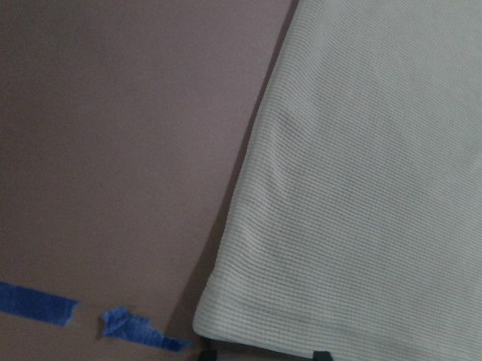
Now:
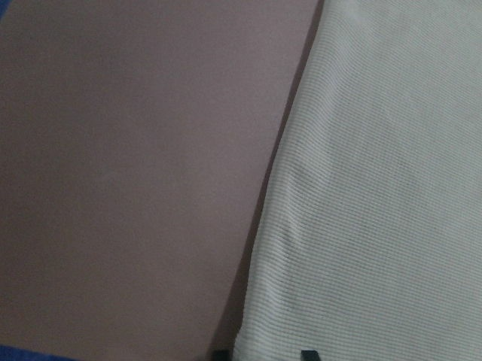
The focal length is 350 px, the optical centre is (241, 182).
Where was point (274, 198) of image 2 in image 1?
[257, 144]
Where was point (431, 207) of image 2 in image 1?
[416, 166]
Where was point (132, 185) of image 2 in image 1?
[110, 119]
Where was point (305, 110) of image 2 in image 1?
[292, 58]
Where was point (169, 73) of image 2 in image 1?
[152, 9]
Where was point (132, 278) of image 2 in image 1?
[108, 214]
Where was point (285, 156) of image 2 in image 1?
[270, 102]
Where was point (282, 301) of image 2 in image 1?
[262, 247]
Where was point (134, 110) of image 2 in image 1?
[114, 43]
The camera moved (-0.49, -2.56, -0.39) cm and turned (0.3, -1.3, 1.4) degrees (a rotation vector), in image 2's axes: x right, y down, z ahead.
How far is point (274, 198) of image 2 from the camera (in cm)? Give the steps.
Match in image 1: (257, 144)
Lens distortion: small
With the camera's turn undone = (257, 144) rotated by (-0.3, 1.3, -1.4) degrees = (264, 145)
Disparity in y = 145 - 198 = -53 px
Pixels from centre = 145 - 182 = -37 px
Depth = (focal length * move down - pixels from centre * move ahead) / disparity = (350 * (-2.56) - (-37) * (-0.39)) / (-53) = (-896 - 14.43) / (-53) = -910.43 / (-53) = 17.2 cm
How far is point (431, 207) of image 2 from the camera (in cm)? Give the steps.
Match in image 1: (416, 166)
Lens distortion: small
With the camera's turn undone = (416, 166) rotated by (-0.3, 1.3, -1.4) degrees = (426, 163)
Disparity in y = 163 - 207 = -44 px
Pixels from centre = 163 - 182 = -19 px
Depth = (focal length * move down - pixels from centre * move ahead) / disparity = (350 * (-2.56) - (-19) * (-0.39)) / (-44) = (-896 - 7.41) / (-44) = -903.41 / (-44) = 20.5 cm
